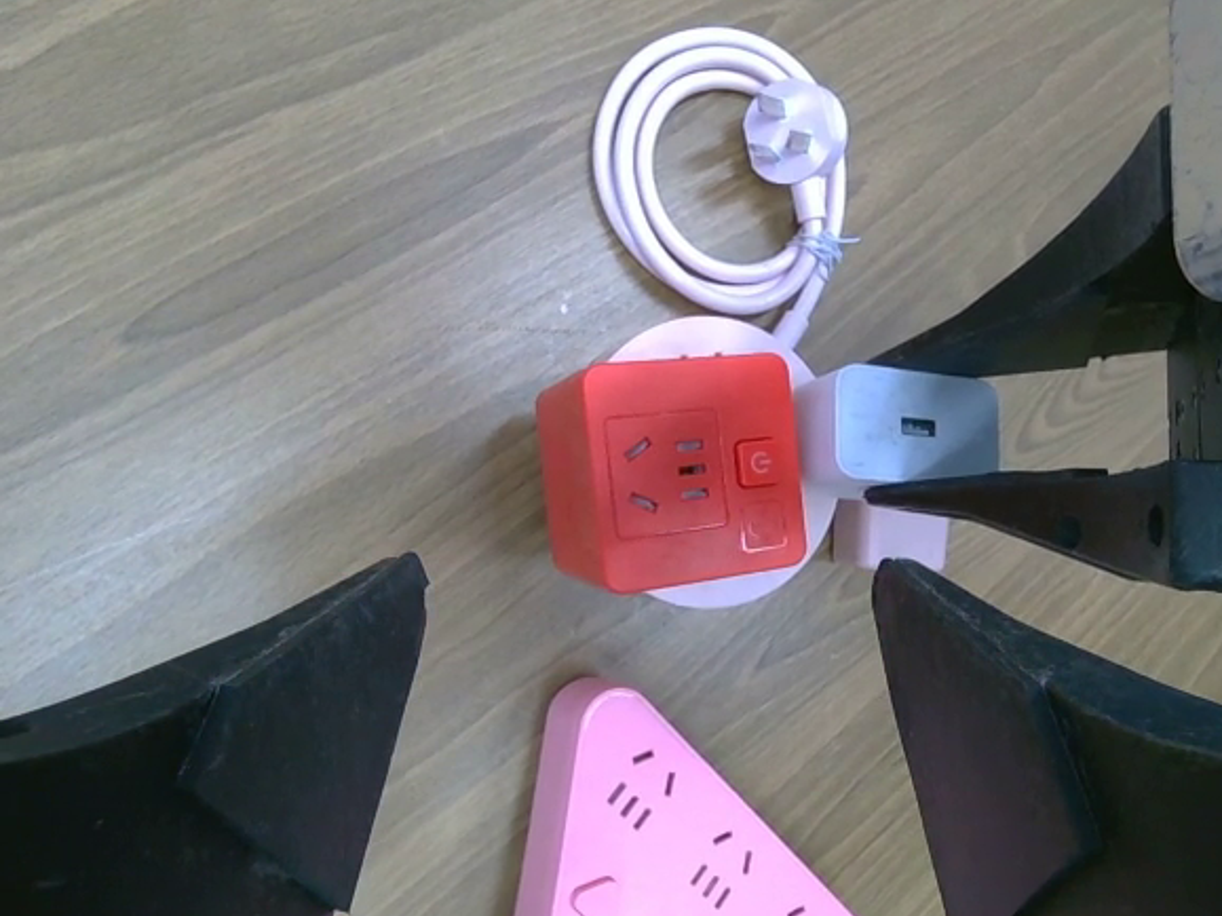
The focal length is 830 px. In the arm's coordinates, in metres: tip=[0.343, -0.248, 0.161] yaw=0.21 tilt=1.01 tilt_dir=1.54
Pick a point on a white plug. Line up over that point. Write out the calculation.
White plug: at (794, 123)
Where the gripper would land: (518, 559)
Error right in the picture ≈ 0.092 m
Error up in the picture ≈ 0.155 m
Picture right, in the arm's axes = (cos(yaw), sin(yaw)) = (cos(0.21), sin(0.21)) = (0.978, 0.208)
Picture up, in the arm's axes = (-sin(yaw), cos(yaw)) = (-0.208, 0.978)
Move = error right × picture right + error up × picture up = 0.092 × (0.978, 0.208) + 0.155 × (-0.208, 0.978) = (0.058, 0.171) m
New position = tip + move = (0.343, -0.248) + (0.058, 0.171) = (0.401, -0.077) m
Distance to move = √(0.058² + 0.171²) = 0.181 m
Lined up already (within 0.02 m)? 0.181 ≥ 0.02, so no
